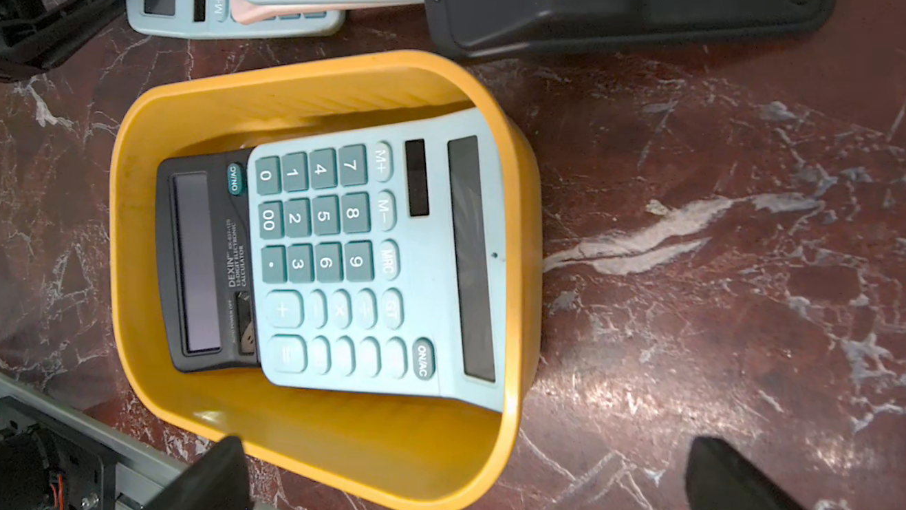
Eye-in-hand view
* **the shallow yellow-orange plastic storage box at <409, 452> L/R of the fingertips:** Left
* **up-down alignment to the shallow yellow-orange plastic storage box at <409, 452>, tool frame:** 9.3 centimeters down
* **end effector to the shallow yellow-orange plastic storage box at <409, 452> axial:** 7.1 centimeters
